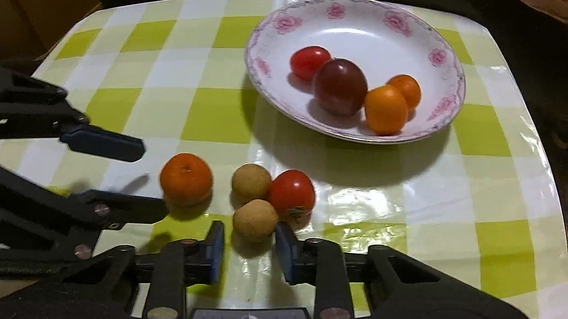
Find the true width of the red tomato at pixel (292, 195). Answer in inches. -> 1.2
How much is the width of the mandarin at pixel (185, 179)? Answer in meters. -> 0.034
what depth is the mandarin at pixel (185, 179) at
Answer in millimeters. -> 178
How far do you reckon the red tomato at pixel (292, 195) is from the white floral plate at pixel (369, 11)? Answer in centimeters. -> 21.4
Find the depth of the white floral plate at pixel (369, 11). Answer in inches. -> 10.1
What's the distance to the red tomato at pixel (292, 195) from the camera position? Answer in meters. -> 0.169
